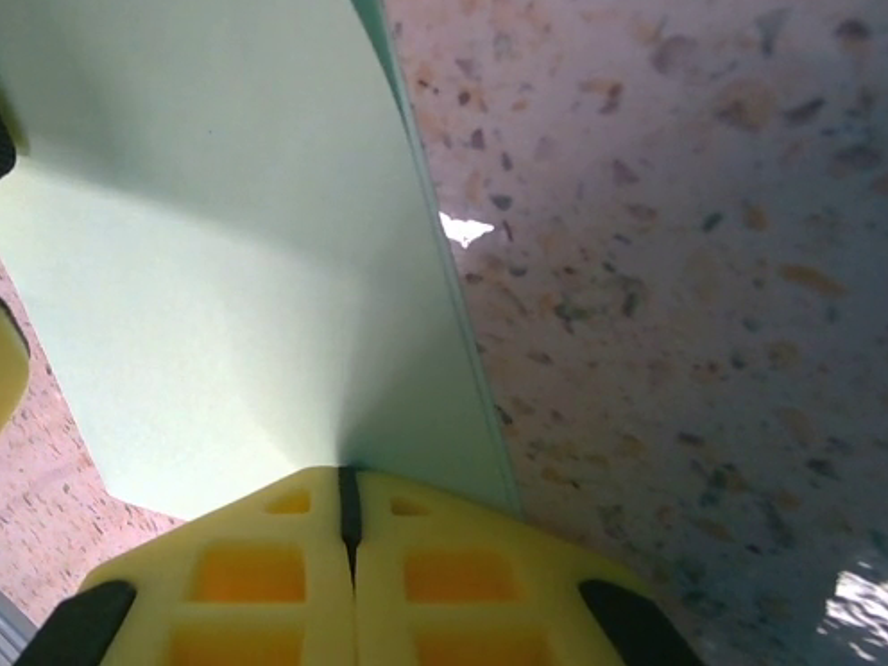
What's the camera depth reading for the paper at pixel (210, 224) (mm)?
87 millimeters.

how far up or down should you move the gripper, in its own frame, to line up on the paper at pixel (210, 224) (mm)?
36 millimeters up.

Need the left-right offset of the paper at pixel (210, 224) wrt the fingertips. In mm, please.
18 millimeters left.

